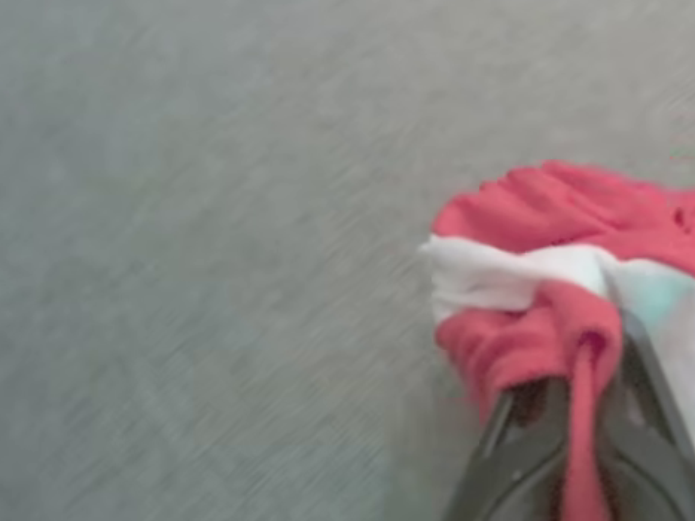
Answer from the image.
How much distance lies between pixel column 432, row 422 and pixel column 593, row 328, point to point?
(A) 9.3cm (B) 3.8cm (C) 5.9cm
C
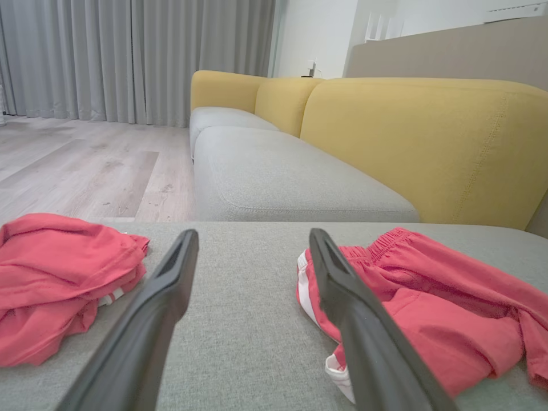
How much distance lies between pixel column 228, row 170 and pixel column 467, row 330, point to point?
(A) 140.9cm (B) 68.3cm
B
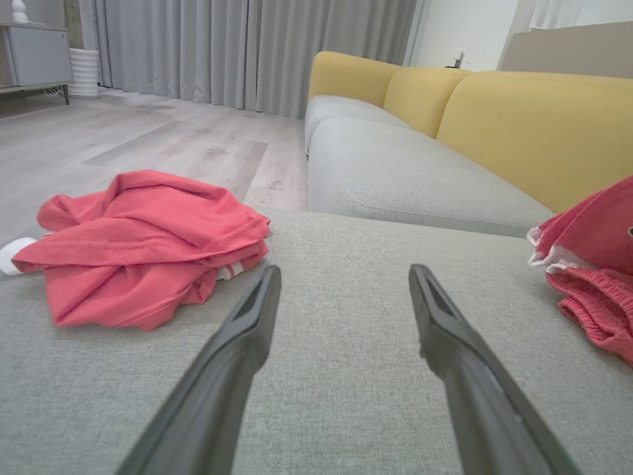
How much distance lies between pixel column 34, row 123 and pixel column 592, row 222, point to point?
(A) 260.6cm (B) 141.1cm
A
